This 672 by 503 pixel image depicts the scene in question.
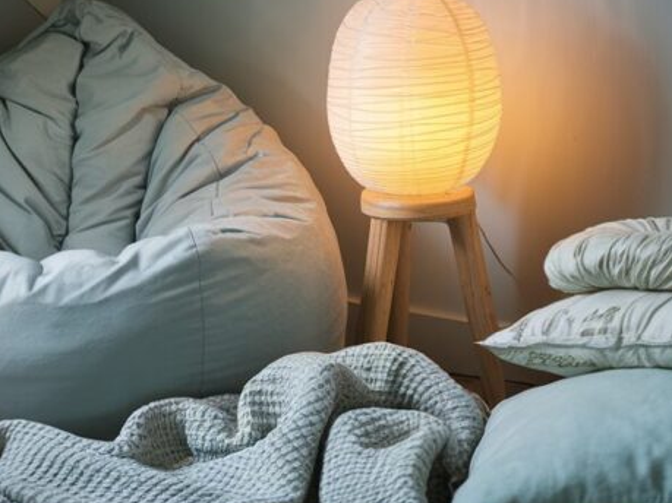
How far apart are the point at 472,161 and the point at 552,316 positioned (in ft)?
1.48

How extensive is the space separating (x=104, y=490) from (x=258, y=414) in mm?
310

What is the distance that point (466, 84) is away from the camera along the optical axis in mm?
2776

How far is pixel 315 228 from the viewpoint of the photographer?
9.23ft

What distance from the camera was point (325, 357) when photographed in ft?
8.22

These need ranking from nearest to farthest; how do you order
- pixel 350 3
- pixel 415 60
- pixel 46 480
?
1. pixel 46 480
2. pixel 415 60
3. pixel 350 3

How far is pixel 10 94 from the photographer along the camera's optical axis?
3.07m

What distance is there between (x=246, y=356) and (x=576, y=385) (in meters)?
0.56

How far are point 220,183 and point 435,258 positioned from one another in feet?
1.78

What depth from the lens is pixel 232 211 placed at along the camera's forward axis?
9.17 ft

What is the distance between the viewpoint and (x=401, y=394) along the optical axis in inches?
99.8

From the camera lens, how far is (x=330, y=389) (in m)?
2.41

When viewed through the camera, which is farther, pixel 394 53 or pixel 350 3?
pixel 350 3

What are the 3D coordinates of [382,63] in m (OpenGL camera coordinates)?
(0.08, 0.34, -2.75)

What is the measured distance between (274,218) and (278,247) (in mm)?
97

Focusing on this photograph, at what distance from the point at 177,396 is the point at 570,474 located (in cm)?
70

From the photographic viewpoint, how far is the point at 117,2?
3537mm

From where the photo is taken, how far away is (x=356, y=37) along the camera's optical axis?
9.25 ft

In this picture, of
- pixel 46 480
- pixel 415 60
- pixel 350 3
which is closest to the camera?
pixel 46 480

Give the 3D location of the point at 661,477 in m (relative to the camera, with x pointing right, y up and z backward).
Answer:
(0.45, -0.31, -2.17)

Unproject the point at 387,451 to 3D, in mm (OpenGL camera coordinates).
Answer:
(78, -306, -2353)

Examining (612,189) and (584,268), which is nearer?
(584,268)

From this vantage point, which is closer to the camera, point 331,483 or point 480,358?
point 331,483
